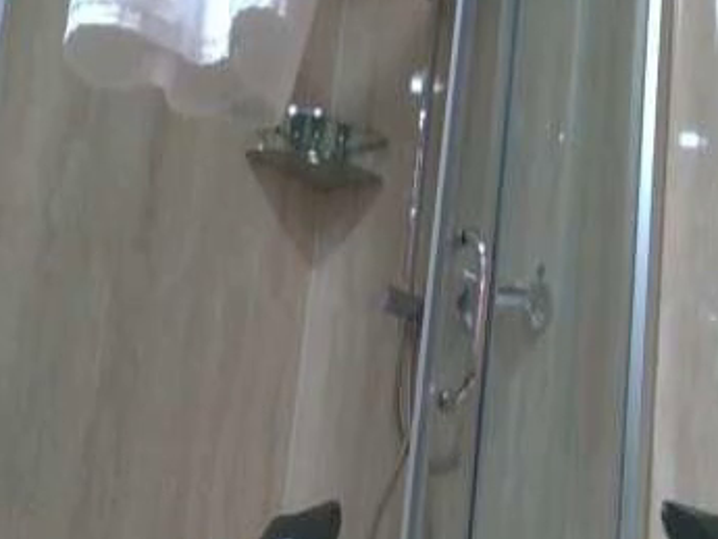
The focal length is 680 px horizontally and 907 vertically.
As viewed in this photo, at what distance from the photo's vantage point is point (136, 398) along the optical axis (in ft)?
4.585

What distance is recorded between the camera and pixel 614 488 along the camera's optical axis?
0.979 m

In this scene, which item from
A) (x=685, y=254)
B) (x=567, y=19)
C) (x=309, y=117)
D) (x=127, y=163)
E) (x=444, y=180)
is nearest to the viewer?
(x=444, y=180)

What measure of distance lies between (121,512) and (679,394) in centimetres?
103.9

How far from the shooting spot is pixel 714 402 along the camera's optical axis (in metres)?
0.893

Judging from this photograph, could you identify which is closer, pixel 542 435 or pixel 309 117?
pixel 542 435

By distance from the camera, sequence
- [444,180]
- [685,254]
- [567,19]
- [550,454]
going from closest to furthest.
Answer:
[444,180] < [685,254] < [550,454] < [567,19]

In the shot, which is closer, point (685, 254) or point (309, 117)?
point (685, 254)

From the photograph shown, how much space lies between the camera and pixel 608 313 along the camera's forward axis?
105.2cm

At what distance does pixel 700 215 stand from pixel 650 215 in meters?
0.076

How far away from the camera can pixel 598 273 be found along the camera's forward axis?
107.8 cm

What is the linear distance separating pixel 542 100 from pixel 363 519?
2.358ft

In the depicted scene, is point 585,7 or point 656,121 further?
point 585,7

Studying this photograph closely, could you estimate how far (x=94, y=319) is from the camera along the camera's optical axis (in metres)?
1.355

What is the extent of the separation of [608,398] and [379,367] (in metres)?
0.542

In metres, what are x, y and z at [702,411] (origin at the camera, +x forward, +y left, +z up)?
(0.905, -0.494, -0.152)

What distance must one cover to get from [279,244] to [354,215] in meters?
0.183

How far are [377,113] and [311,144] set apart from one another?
16.3 centimetres

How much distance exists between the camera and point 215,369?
4.950 feet

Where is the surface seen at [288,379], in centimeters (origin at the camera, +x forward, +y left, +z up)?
(161.6, 15.7, -19.2)

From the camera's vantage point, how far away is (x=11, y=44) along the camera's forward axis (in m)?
1.245

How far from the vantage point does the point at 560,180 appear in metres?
1.178

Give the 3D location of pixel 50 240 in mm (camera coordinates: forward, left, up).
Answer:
(1308, 539, 38)
